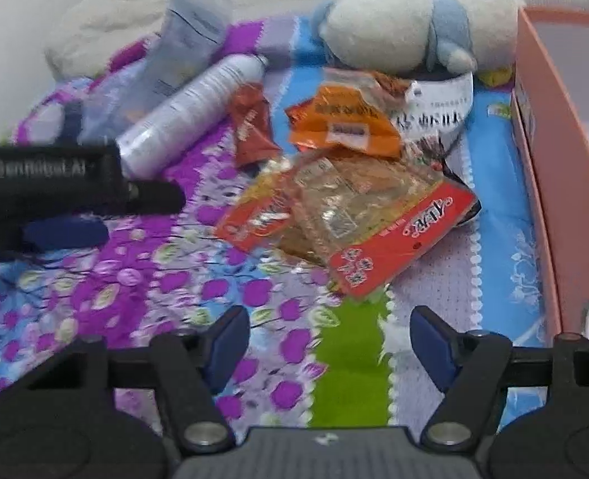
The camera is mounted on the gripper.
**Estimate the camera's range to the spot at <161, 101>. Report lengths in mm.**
428

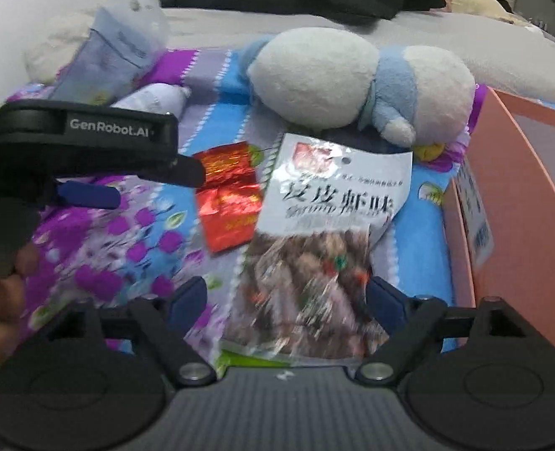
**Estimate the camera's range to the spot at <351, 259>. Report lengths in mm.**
196

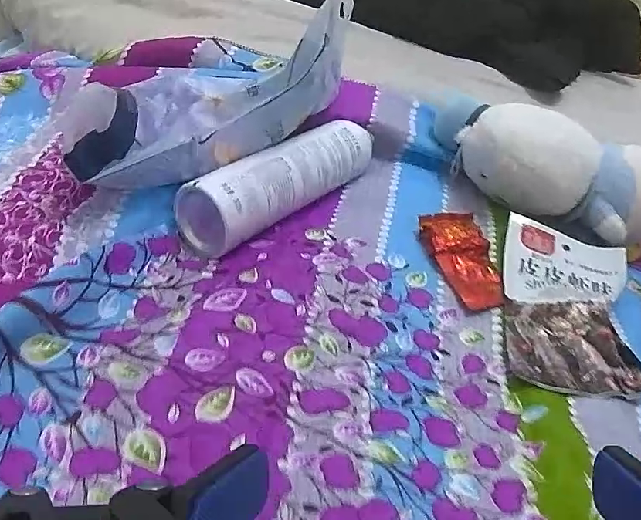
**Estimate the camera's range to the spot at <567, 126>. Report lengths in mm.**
498

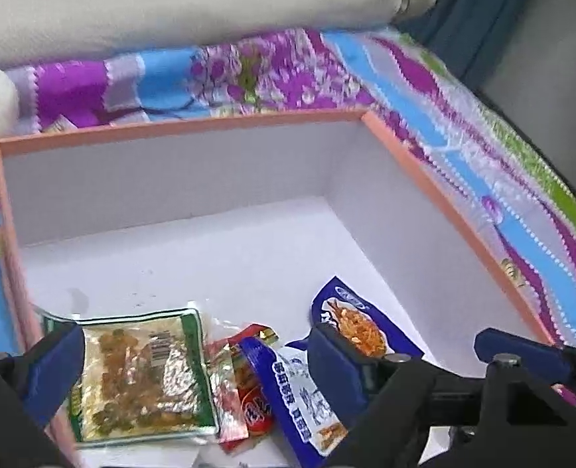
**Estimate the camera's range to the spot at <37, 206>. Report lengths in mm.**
334

